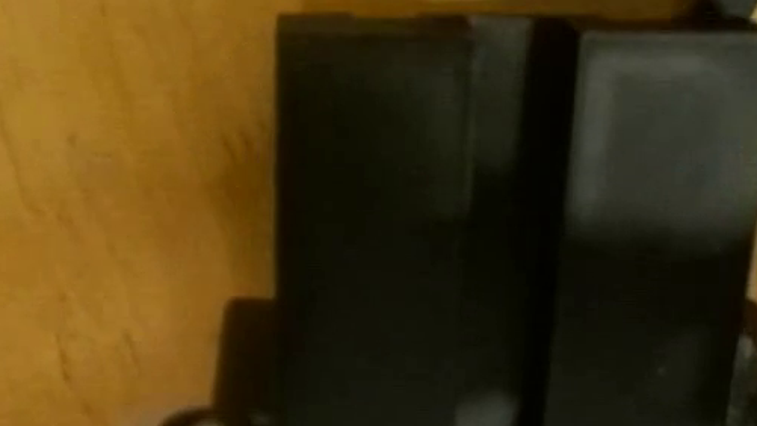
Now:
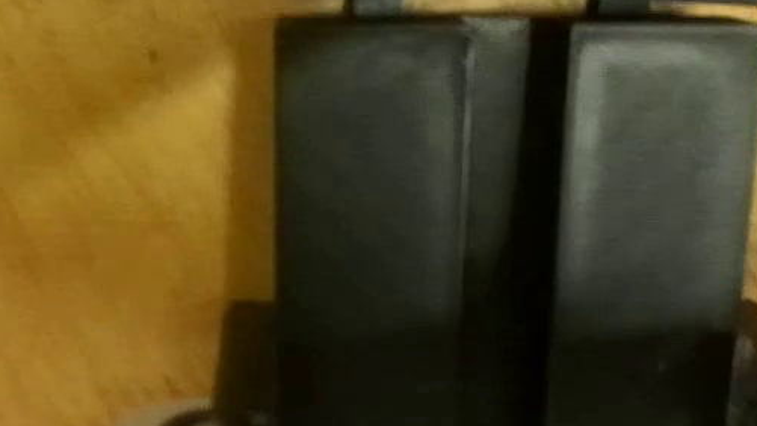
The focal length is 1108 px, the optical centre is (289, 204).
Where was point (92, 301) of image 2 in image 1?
out of view
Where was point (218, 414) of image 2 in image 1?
on the gripper
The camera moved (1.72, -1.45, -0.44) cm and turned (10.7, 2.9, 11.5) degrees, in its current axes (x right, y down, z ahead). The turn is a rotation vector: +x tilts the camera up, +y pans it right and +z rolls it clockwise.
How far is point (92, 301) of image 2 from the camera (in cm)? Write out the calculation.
Match in image 1: out of view, so can't triangulate
Estimated depth ≈ 16.3 cm
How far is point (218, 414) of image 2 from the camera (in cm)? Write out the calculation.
Match in image 1: it moves with the camera, so can't triangulate
Estimated depth ≈ 12.3 cm
